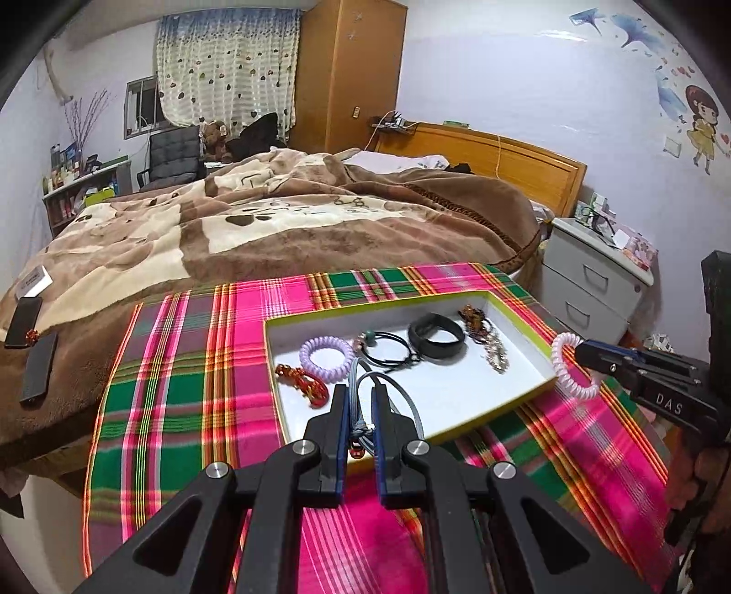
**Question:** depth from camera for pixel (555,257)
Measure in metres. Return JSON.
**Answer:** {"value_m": 0.759}

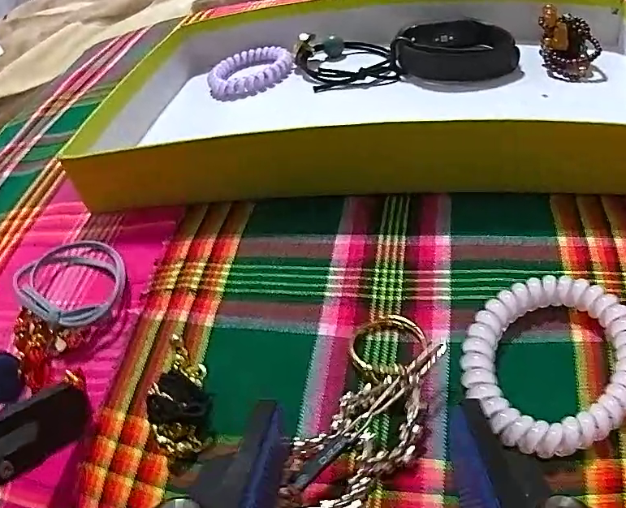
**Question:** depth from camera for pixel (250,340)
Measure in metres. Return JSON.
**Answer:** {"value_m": 0.154}

